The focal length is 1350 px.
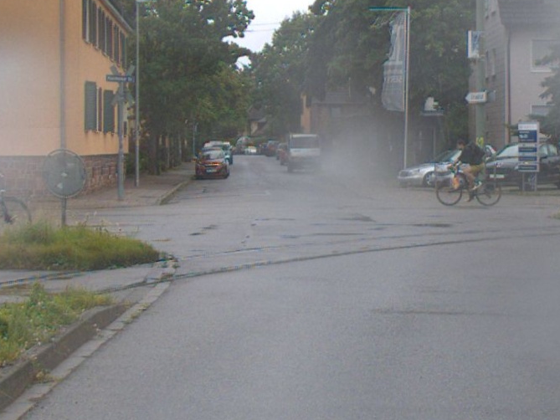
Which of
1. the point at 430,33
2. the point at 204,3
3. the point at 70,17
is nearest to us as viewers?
the point at 70,17

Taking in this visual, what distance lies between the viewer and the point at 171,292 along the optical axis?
14.6 metres

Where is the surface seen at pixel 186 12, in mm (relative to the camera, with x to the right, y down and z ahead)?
(-4507, -9040, 64783)

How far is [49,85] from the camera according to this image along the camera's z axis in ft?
136

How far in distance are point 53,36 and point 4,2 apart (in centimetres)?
175

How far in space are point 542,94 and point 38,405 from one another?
50.9 m

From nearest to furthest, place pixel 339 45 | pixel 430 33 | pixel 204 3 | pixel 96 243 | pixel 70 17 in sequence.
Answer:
pixel 96 243, pixel 70 17, pixel 430 33, pixel 339 45, pixel 204 3

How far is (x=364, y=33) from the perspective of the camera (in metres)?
58.9

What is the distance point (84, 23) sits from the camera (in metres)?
42.0

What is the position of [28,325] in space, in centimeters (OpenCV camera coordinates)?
(-177, 77, 967)

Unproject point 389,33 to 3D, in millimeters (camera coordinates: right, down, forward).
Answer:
(4744, -7271, 58049)

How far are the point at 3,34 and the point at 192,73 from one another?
1102 inches

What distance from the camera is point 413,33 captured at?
187 feet

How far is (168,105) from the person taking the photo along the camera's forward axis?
6626 centimetres

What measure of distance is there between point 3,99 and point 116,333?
31.1 metres

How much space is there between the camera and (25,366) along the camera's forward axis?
8715 millimetres

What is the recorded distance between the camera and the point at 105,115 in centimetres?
4923

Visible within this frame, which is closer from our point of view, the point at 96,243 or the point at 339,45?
the point at 96,243

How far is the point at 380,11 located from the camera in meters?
58.9

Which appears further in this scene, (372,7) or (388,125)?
(388,125)

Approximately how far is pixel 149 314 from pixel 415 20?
4552 centimetres

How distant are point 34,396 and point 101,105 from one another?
3951 centimetres

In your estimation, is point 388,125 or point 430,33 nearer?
point 430,33
